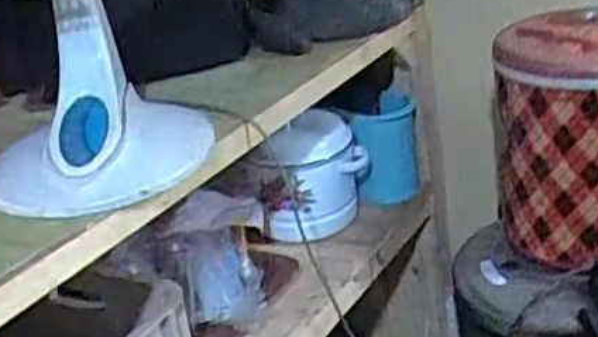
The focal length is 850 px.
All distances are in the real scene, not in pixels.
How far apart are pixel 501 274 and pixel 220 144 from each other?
500mm

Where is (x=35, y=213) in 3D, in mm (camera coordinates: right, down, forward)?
(-259, 44, 844)

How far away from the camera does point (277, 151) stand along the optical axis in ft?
4.208

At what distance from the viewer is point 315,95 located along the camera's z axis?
45.63 inches

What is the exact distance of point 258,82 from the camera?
3.676 feet

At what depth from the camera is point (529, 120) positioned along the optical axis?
114.9 cm

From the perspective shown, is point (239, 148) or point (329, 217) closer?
point (239, 148)

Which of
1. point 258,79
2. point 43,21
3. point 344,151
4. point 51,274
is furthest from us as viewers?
point 344,151

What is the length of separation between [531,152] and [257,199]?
0.412m

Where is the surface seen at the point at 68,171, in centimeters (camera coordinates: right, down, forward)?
(-22.9, 0.3, 85.2)

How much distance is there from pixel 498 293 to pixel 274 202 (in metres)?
0.366

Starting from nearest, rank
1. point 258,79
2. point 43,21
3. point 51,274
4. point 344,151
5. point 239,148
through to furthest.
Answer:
point 51,274 < point 43,21 < point 239,148 < point 258,79 < point 344,151

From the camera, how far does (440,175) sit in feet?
5.153

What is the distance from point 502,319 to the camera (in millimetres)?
1133

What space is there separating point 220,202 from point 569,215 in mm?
495

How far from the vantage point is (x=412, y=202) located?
1486 mm

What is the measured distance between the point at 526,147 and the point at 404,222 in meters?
0.353

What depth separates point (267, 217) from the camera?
1.311 metres

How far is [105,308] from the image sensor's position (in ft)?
3.738

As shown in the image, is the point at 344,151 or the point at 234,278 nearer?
the point at 234,278

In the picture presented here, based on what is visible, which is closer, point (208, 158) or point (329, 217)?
point (208, 158)

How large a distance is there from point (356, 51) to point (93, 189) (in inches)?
21.07

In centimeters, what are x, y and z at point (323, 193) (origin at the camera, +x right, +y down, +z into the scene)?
(4.0, 4.1, 136.3)
